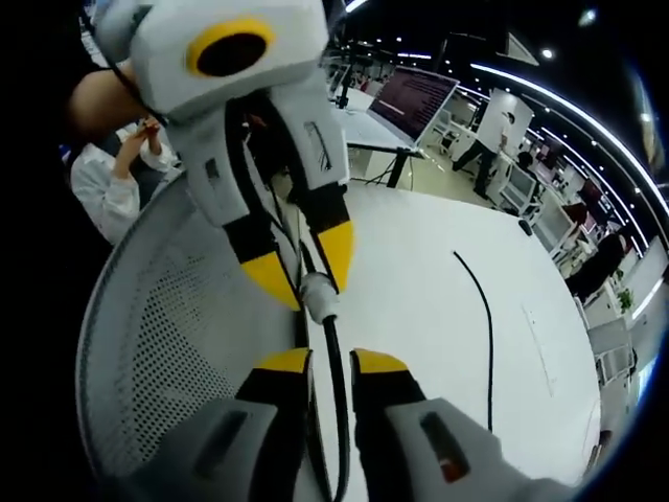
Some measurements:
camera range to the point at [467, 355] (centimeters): 31.6
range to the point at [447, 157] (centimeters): 397.8
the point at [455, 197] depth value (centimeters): 264.8
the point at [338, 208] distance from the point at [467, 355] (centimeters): 38.1
